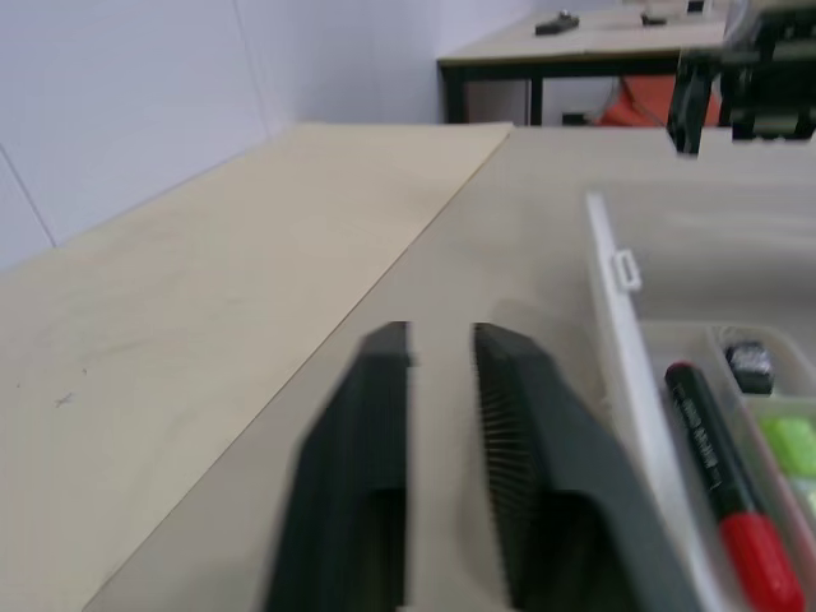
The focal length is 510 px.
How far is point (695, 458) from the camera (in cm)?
21.7
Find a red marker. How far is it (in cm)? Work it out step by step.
Pixel: (749, 534)
Opposite edges: (709, 500), (749, 482)
Size in the image = sqrt((749 - 709)^2 + (500 - 482)^2) = 44 px
Actual size ≈ 1.7 cm
Distance = focal length * actual size / size in the image = 510 * 1.7 / 44 = 19.7 cm
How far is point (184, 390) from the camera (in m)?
0.323
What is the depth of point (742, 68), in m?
0.262
